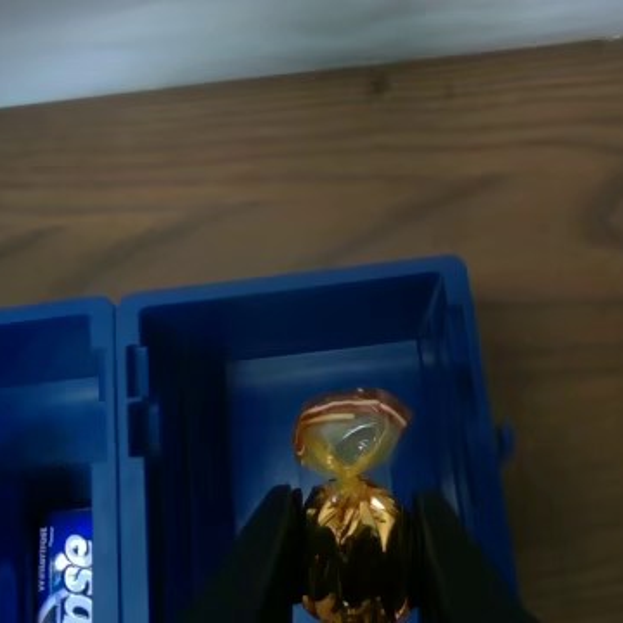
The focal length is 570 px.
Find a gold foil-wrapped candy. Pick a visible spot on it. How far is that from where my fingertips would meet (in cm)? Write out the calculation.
Where the fingertips would meet: at (368, 491), depth ≈ 9.9 cm
Gold foil-wrapped candy: at (353, 423), depth ≈ 8.9 cm
Ahead = object depth - fingertip depth = 8.9 - 9.9 = -1.0 cm
Right of the fingertips ≈ -0.2 cm
Down from the fingertips ≈ -1.4 cm
Distance = sqrt(ahead^2 + right^2 + down^2) = sqrt((-1.0)^2 + (-0.2)^2 + (-1.4)^2) = 1.7 cm
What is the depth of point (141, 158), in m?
0.261
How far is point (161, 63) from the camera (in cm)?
24.0
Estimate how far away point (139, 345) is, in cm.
15.7
